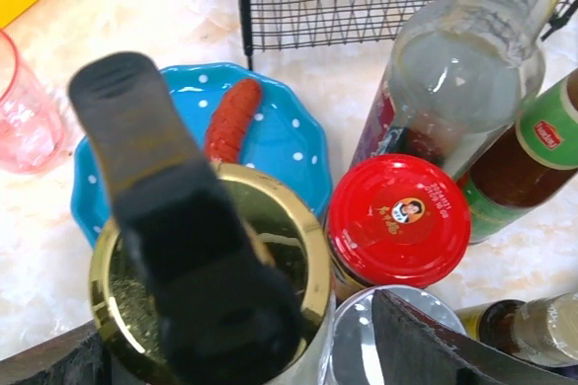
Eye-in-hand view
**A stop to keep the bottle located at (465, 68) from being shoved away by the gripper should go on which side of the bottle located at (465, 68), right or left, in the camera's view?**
right

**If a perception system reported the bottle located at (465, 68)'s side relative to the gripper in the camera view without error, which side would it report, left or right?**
right

